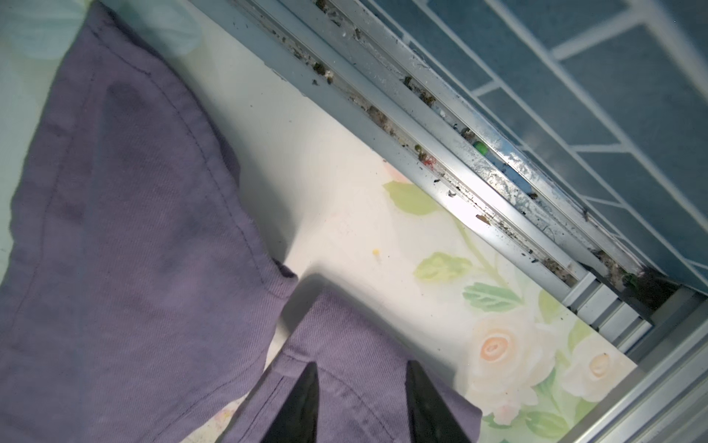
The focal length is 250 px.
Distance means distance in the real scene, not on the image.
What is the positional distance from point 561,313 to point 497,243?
0.247ft

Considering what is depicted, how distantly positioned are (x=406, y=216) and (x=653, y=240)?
0.198m

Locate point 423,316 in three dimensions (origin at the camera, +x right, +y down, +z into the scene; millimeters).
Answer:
(51, 65, 197)

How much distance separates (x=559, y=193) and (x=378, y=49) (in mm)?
201

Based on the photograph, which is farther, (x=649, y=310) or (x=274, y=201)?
(x=649, y=310)

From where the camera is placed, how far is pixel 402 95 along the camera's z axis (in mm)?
203

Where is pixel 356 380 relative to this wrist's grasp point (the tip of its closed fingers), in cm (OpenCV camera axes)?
(-0.1, 4.6, 7.5)

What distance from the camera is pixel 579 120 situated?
0.452 feet

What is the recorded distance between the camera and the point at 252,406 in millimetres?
187

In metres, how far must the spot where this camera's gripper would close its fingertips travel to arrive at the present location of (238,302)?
0.093

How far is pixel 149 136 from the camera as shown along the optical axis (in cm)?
14.8

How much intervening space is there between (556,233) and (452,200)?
0.411ft

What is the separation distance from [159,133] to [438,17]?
0.176 m

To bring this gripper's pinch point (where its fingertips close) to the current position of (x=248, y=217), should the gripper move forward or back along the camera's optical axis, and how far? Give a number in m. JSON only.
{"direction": "forward", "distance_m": 0.049}

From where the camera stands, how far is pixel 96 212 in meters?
0.151

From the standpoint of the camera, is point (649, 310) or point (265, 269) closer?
point (265, 269)

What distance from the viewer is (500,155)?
22.1 centimetres

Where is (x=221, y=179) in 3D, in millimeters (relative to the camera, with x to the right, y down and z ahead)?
(-81, -27, 146)

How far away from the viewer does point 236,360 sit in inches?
6.87

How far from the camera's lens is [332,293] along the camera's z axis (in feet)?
0.566

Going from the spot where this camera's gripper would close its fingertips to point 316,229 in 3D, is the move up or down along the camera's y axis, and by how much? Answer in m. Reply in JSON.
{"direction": "up", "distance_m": 0.050}

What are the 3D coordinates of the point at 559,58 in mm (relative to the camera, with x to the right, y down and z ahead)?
(90, -72, 112)

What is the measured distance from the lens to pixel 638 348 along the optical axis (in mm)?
230

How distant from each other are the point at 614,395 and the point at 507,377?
0.108 meters

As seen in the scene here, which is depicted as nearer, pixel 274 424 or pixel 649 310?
pixel 274 424

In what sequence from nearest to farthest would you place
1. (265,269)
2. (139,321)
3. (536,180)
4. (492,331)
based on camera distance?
(265,269), (139,321), (492,331), (536,180)

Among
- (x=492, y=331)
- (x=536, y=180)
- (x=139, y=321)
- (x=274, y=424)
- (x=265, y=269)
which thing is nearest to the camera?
(x=274, y=424)
